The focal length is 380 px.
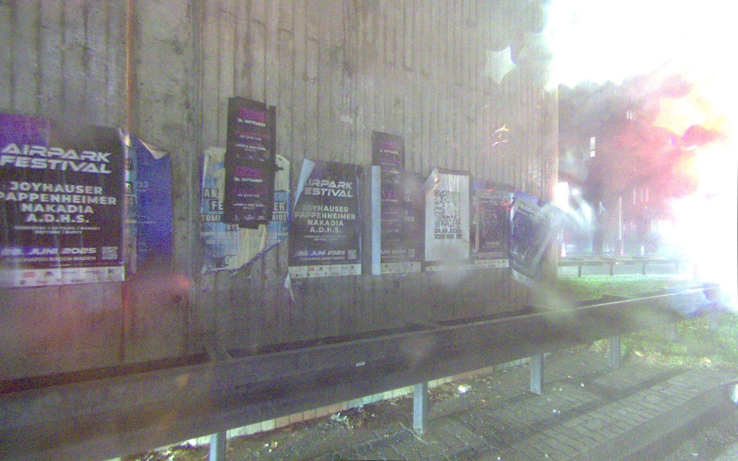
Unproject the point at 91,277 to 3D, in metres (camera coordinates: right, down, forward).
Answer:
(-1.54, 0.24, 2.08)

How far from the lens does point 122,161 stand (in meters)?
2.19

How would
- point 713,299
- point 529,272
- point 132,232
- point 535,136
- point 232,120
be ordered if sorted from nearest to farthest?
point 132,232 → point 232,120 → point 529,272 → point 535,136 → point 713,299

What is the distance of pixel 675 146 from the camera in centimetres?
5253

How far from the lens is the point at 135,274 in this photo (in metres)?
2.21

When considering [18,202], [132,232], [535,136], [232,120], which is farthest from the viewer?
[535,136]

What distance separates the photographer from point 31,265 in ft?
6.33

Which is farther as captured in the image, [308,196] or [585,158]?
[585,158]

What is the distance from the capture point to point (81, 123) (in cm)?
207

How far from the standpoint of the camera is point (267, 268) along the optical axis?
2.60m

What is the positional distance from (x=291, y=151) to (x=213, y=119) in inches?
21.1

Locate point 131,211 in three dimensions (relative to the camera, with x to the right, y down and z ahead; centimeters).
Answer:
(-142, -12, 224)

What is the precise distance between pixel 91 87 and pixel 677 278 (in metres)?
14.0

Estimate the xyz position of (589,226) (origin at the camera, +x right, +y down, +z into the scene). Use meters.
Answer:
(24.96, -0.71, 43.35)

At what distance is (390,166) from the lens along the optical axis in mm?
3160

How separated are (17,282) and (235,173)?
1233mm

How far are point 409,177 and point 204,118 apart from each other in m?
1.66

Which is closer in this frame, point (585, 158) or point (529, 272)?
point (529, 272)

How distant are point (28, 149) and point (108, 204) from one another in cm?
42

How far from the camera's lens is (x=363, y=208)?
3.02 metres

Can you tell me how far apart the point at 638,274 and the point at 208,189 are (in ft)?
44.9

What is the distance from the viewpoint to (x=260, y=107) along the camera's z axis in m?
2.53
